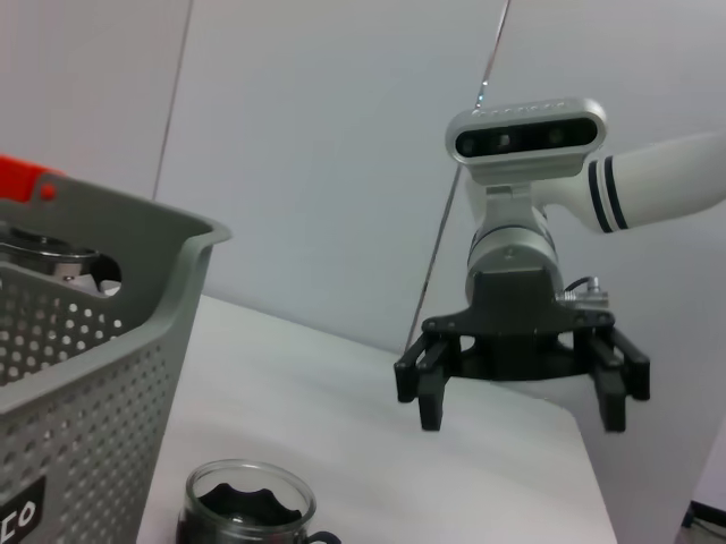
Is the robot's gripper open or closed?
The gripper is open, with its two fingers spread wide apart.

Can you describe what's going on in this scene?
A white robot arm with a black two-fingered gripper and a camera mounted on it hangs over a white tabletop. A grey perforated plastic basket with some items inside stands on the left, and a clear glass cup is near the bottom. Pale panels form the background.

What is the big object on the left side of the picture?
A grey perforated plastic basket

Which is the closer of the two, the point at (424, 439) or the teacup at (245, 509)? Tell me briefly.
Closer: the teacup at (245, 509)

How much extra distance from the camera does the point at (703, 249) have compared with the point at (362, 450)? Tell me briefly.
Estimated 0.233 meters.

